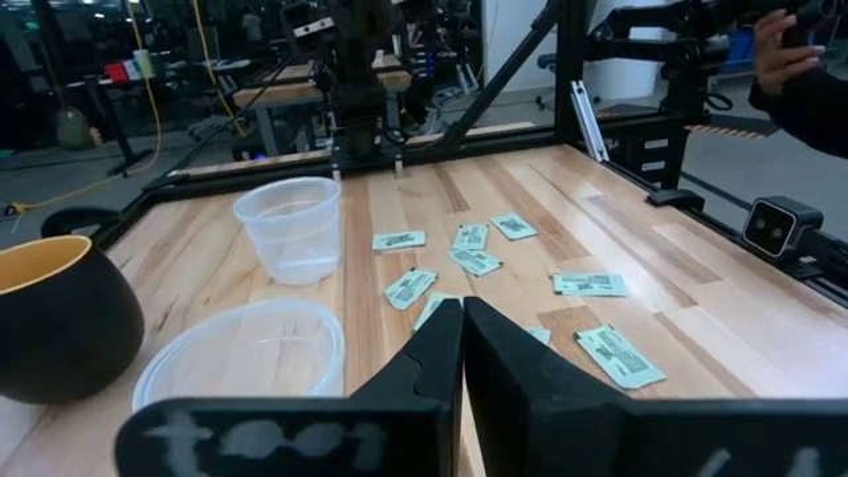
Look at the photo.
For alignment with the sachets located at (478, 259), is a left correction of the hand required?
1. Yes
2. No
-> 2. No
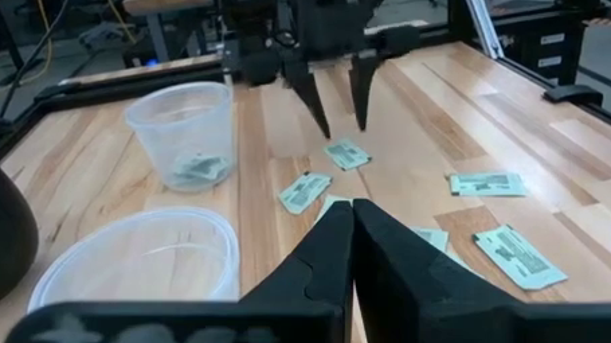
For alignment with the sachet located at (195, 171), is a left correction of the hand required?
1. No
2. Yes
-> 2. Yes
